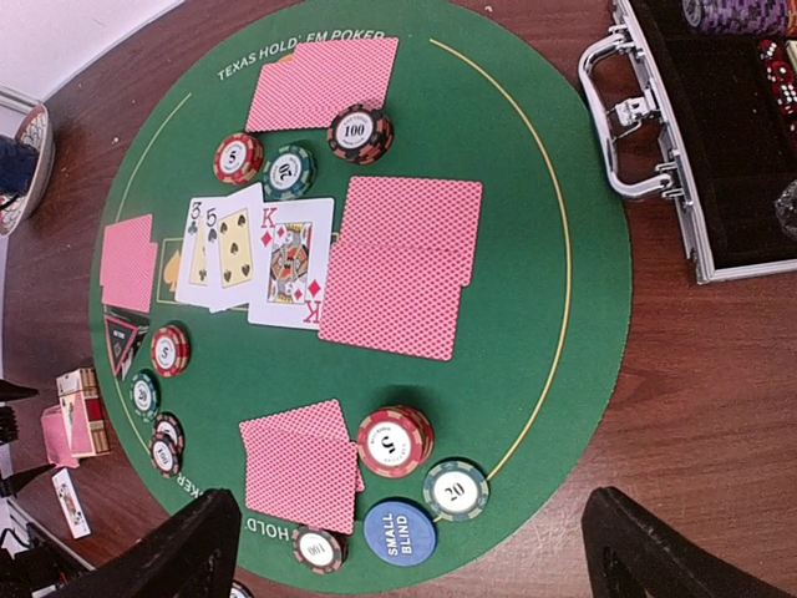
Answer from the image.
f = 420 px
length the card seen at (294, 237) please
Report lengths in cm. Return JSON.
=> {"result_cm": 8.8}
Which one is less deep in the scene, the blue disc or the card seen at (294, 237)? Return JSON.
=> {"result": "blue disc"}
